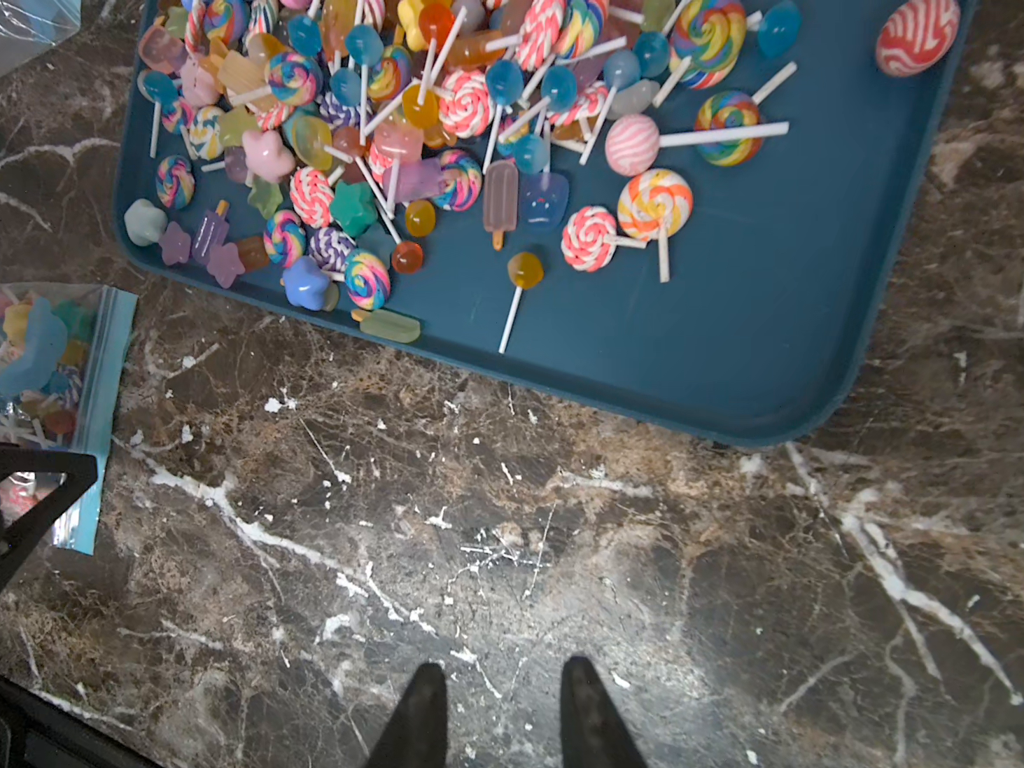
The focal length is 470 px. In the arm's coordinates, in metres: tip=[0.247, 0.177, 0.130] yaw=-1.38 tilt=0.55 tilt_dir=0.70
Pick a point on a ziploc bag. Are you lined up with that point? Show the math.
Ziploc bag: pixel (8, 372)
Where the gripper would land: (581, 541)
Error right in the image ≈ -0.352 m
Error up in the image ≈ 0.077 m
Image right, in the arm's axes = (cos(yaw), sin(yaw)) = (cos(-1.38), sin(-1.38)) = (0.190, -0.982)
Image up, in the arm's axes = (-sin(yaw), cos(yaw)) = (0.982, 0.190)
Move = error right × image right + error up × image up = -0.352 × (0.190, -0.982) + 0.077 × (0.982, 0.190) = (0.009, 0.360) m
Goal = tip + move = (0.247, 0.177) + (0.009, 0.360) = (0.256, 0.537) m
Length of the move = √(0.009² + 0.360²) = 0.360 m
Lined up (within 0.02 m)? 0.360 ≥ 0.02, so no
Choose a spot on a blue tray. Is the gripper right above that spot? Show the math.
Blue tray: pixel (726, 354)
Where the gripper would land: (581, 541)
Error right in the image ≈ 0.058 m
Error up in the image ≈ 0.075 m
Image right, in the arm's axes = (cos(yaw), sin(yaw)) = (cos(-1.38), sin(-1.38)) = (0.190, -0.982)
Image up, in the arm's axes = (-sin(yaw), cos(yaw)) = (0.982, 0.190)
Move = error right × image right + error up × image up = 0.058 × (0.190, -0.982) + 0.075 × (0.982, 0.190) = (0.085, -0.043) m
Goal = tip + move = (0.247, 0.177) + (0.085, -0.043) = (0.332, 0.134) m
Length of the move = √(0.085² + (-0.043)²) = 0.095 m
Lined up (within 0.02 m)? 0.095 ≥ 0.02, so no
